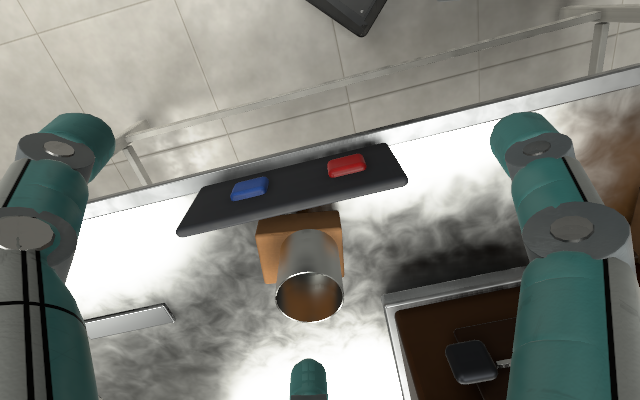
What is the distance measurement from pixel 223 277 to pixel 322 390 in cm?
63.5

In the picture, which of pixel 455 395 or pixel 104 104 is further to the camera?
pixel 104 104

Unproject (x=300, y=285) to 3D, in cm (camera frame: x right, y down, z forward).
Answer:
(-3.6, 15.9, 63.2)

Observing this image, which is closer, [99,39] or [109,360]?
[109,360]

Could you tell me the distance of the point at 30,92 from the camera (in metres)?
1.391

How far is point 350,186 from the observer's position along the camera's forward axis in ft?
1.577

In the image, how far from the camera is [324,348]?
87.4cm

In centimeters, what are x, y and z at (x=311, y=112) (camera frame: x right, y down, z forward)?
(-3.7, -37.9, 146.8)

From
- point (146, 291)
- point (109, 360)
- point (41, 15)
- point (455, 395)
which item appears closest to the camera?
point (455, 395)

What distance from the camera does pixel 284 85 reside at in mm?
1410

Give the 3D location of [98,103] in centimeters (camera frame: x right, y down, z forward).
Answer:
(-92.9, -40.5, 142.1)

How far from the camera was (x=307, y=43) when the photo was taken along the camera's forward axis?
1336mm

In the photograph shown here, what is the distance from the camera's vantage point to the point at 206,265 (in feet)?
2.398

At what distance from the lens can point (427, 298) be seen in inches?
29.39

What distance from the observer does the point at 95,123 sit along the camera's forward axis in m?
0.105

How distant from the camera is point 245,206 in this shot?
0.508 m

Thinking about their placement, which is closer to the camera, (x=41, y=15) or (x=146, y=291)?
(x=146, y=291)

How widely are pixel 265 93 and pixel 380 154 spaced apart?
3.296ft

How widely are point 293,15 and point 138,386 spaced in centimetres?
132.3

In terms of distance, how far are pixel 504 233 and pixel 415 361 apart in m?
0.323

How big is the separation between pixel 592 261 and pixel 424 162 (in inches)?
23.37

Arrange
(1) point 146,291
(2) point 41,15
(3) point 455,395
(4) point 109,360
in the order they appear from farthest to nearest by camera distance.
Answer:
(2) point 41,15
(4) point 109,360
(1) point 146,291
(3) point 455,395

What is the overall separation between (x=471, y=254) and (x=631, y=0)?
1.358m
